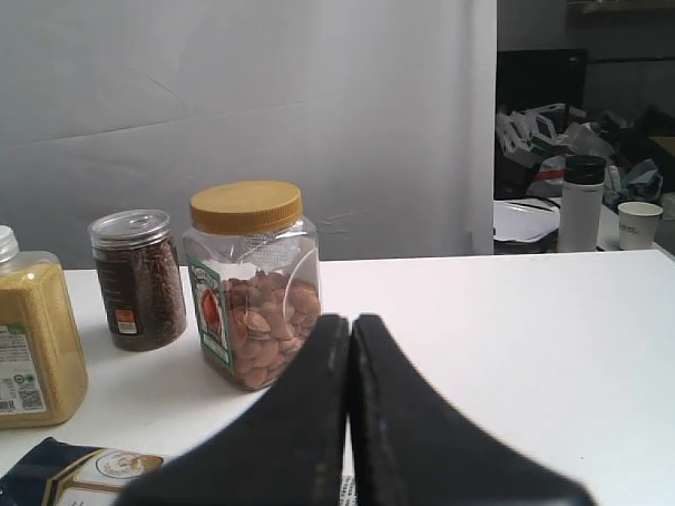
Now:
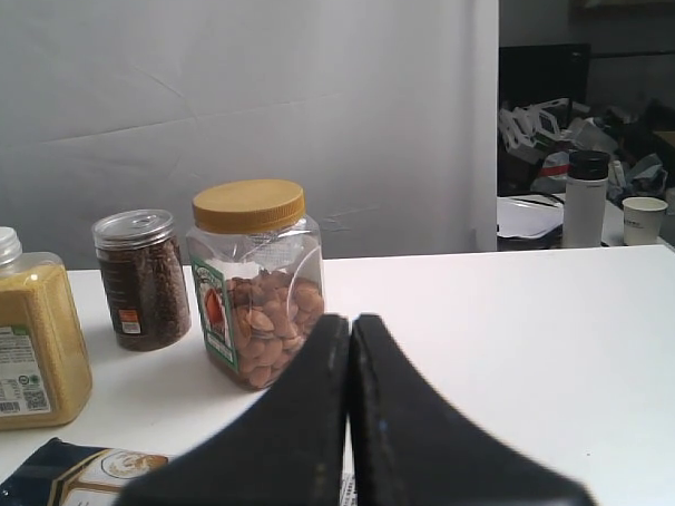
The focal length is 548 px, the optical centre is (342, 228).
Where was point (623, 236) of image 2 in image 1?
[618, 241]
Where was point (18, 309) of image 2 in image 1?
[14, 308]
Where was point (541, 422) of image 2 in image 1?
[536, 426]
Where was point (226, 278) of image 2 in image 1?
[223, 278]
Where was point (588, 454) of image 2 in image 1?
[582, 457]
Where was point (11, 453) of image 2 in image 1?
[5, 452]
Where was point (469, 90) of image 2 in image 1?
[467, 94]
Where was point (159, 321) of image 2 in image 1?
[156, 321]
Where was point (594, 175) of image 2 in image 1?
[590, 180]
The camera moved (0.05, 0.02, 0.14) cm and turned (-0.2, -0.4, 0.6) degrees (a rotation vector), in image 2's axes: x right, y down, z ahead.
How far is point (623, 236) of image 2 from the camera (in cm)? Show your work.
Same point in image 1: (618, 241)
Lens distortion: small
With the camera's turn undone = (618, 241) rotated by (0.2, 0.4, -0.6) degrees = (623, 236)
Parallax in x = 623 - 623 = 0 px, too small to triangulate
Depth by eye ≈ 106.2 cm
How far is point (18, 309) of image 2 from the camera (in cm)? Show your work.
Same point in image 1: (14, 308)
Lens distortion: small
With the camera's turn undone = (14, 308) rotated by (0.2, 0.4, -0.6) degrees = (20, 309)
Parallax in x = 20 - 18 = 2 px, too small to triangulate
Depth by eye ≈ 40.2 cm
